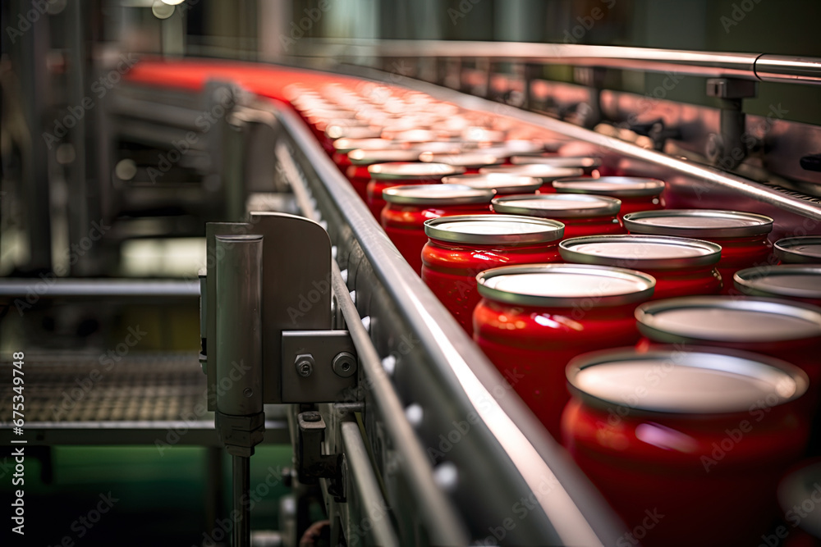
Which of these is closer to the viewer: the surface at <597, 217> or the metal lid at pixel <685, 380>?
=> The metal lid at pixel <685, 380>
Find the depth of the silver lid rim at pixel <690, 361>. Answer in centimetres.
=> Around 45.2cm
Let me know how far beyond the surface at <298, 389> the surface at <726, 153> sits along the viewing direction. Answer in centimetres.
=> Around 37.9cm
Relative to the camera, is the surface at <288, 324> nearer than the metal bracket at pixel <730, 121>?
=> Yes
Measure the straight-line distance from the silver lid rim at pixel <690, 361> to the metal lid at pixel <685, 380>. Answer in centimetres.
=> Around 1.5cm
